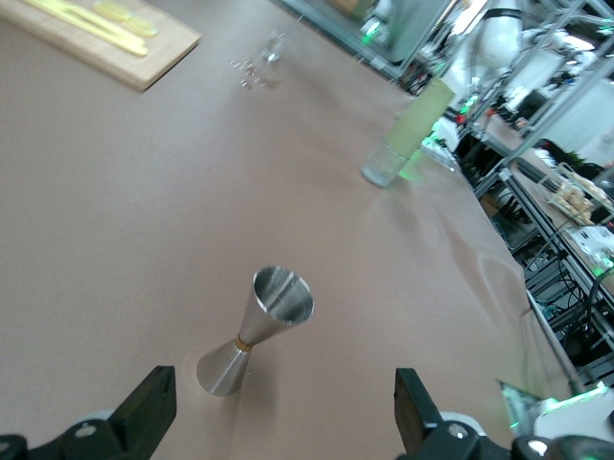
How far to go forward till I'm level with the jigger located at (257, 329)? A rough figure will do.
Estimated 0.09m.
Relative to the hand, does the jigger located at (257, 329) fall on the left or right?
From what I can see, left.
